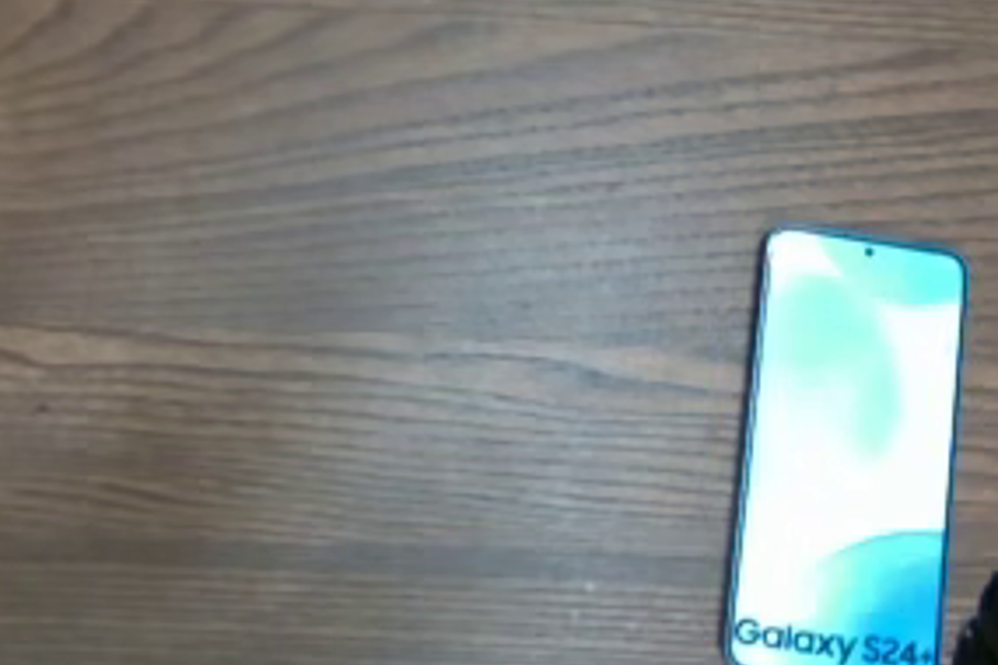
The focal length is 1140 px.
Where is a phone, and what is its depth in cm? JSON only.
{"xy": [838, 558], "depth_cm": 39.6}
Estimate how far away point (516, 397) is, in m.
0.404
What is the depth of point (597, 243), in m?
0.415
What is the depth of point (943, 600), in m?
0.395
